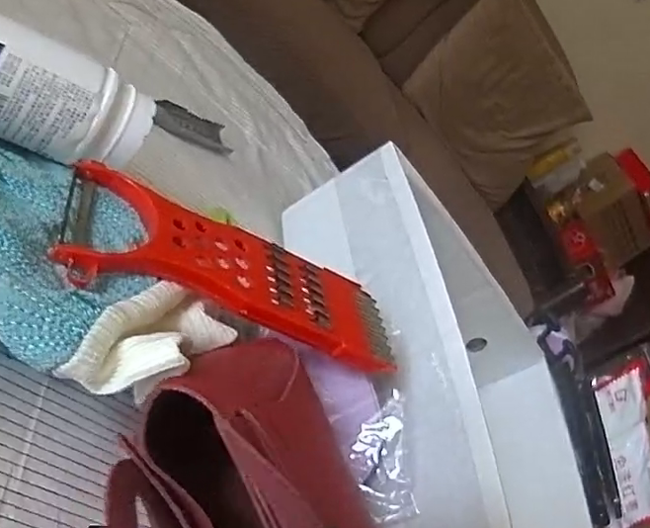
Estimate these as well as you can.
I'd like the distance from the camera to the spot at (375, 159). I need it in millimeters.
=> 412 millimeters
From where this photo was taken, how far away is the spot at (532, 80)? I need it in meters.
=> 1.664 meters
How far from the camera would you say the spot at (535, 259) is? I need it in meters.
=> 1.715 meters
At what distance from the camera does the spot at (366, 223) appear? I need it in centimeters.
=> 37.7 centimeters
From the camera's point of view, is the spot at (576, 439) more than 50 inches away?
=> no
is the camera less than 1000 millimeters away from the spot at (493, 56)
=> no
